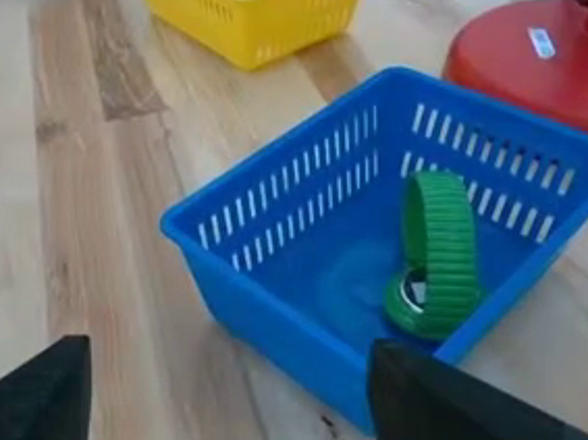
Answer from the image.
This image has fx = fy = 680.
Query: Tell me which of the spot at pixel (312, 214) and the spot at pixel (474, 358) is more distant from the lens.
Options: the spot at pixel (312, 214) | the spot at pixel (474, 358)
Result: the spot at pixel (312, 214)
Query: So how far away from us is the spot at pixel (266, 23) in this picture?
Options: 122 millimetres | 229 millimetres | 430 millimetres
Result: 430 millimetres
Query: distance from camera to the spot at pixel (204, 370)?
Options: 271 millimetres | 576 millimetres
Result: 271 millimetres
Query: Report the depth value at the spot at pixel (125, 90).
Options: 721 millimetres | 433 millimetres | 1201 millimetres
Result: 433 millimetres
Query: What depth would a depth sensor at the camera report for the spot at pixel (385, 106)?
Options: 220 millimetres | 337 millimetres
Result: 337 millimetres
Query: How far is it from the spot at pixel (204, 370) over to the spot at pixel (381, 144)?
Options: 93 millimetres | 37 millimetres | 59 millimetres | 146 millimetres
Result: 146 millimetres
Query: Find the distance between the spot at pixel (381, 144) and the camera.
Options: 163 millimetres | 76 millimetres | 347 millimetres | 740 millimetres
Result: 347 millimetres
